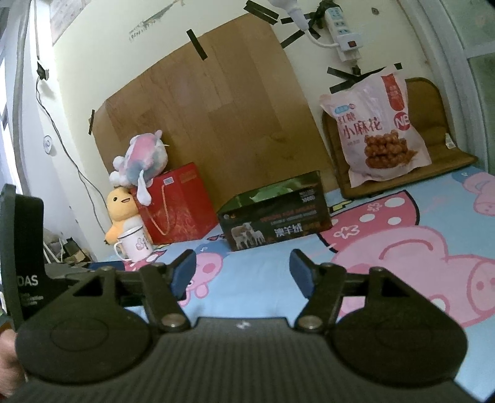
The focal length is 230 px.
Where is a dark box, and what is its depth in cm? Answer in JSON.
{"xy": [289, 209], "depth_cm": 38.7}
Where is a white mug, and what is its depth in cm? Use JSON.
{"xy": [135, 242], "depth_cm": 59.5}
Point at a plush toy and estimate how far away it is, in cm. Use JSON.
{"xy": [145, 160], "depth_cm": 58.1}
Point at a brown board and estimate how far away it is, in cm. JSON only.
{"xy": [232, 112], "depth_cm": 59.0}
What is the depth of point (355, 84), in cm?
46.4
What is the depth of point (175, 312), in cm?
6.1
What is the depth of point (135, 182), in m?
0.60
